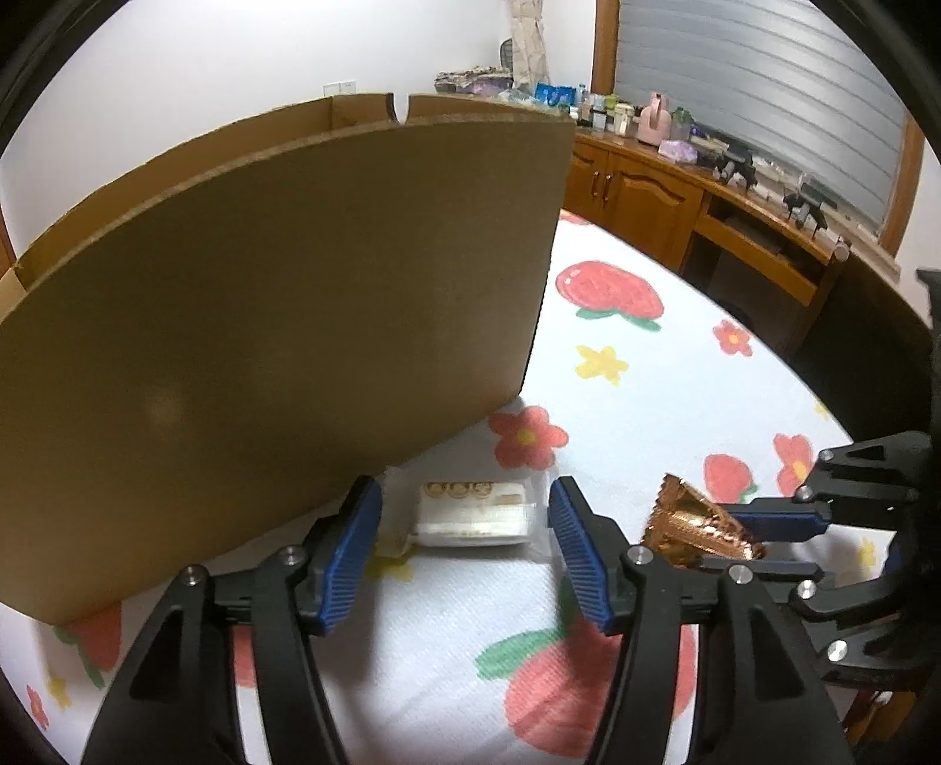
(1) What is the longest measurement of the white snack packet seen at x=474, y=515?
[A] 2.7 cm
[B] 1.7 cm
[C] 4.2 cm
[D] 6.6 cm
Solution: C
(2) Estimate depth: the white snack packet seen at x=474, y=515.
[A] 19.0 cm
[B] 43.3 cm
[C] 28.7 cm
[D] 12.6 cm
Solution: D
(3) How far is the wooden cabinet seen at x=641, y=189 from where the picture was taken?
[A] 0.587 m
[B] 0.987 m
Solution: B
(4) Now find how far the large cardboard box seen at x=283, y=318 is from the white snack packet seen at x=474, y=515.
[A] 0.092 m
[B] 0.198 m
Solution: A
